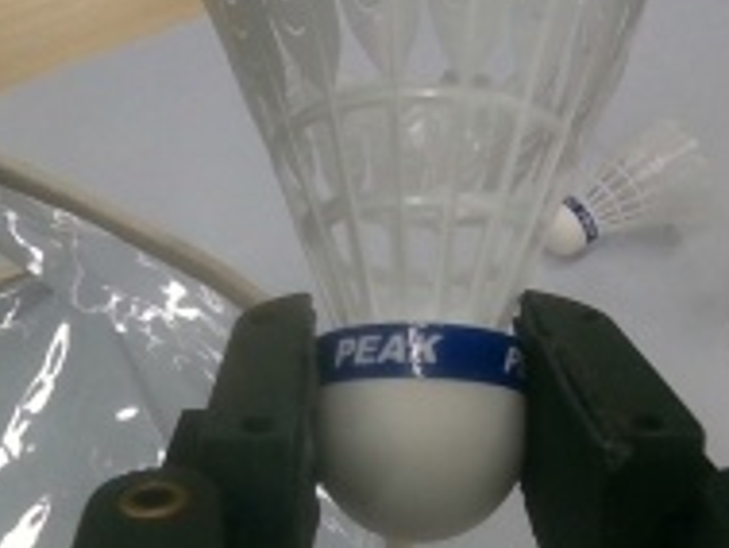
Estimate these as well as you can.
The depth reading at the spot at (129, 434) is 13.5 inches.
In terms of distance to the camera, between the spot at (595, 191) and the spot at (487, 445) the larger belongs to the spot at (595, 191).
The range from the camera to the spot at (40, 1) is 17.7 inches.
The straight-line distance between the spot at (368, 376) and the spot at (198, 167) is 13.0 inches.
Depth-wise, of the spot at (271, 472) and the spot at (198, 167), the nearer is the spot at (271, 472).
